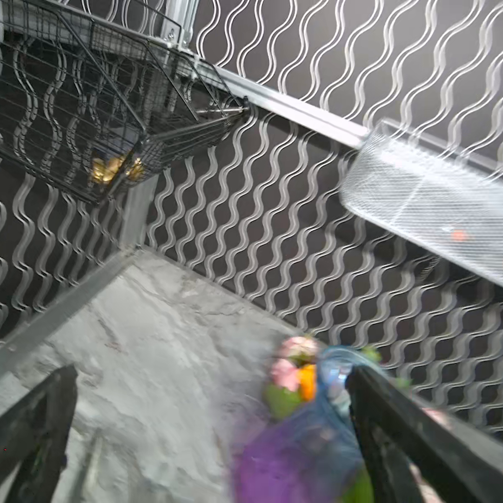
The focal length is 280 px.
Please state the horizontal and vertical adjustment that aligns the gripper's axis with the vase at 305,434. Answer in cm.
9.0 right / 19.6 down
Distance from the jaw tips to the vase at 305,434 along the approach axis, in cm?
10.0
